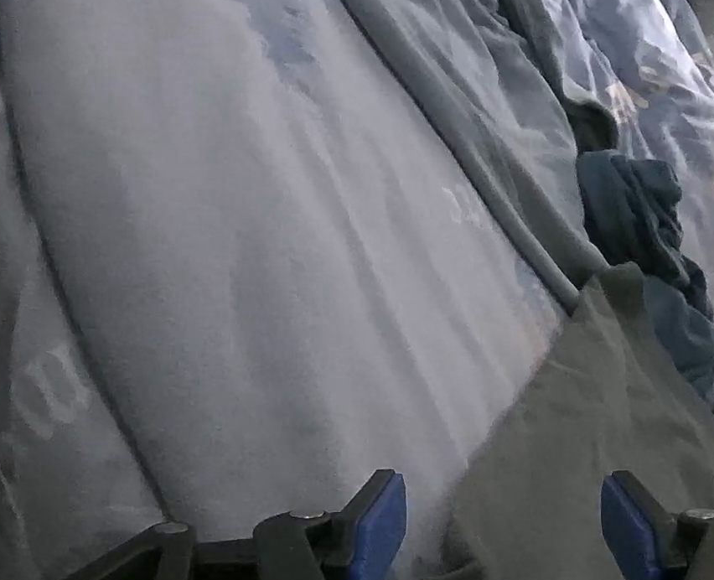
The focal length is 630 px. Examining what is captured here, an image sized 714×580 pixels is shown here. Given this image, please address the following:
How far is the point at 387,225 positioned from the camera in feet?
0.82

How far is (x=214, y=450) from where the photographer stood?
16.5cm

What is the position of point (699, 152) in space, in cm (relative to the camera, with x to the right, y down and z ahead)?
(54.9, -23.7, 90.3)

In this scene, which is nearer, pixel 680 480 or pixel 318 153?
pixel 318 153

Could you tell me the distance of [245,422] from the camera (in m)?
0.17

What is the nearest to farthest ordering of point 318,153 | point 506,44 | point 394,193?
point 318,153 → point 394,193 → point 506,44

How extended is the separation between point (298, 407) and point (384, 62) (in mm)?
213

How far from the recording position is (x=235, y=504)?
163 mm

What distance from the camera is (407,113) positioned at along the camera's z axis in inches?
12.24

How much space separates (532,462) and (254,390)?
0.13 metres

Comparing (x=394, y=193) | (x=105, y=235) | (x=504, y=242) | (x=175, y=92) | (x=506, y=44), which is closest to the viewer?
(x=105, y=235)

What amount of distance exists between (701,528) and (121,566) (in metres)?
0.09

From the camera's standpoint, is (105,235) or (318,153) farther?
(318,153)

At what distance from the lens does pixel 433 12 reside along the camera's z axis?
359 mm

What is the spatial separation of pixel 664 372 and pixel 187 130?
0.36 metres

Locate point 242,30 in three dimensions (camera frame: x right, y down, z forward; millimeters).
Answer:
(-48, -99, 226)

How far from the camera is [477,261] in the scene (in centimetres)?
30.4

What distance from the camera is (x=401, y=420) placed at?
0.681 ft

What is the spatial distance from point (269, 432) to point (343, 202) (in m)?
0.09

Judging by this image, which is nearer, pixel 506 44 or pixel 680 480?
pixel 680 480

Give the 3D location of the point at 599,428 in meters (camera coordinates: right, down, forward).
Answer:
(0.119, 0.069, 0.290)

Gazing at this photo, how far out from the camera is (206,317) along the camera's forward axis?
0.569 ft

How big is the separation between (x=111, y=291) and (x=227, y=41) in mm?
104
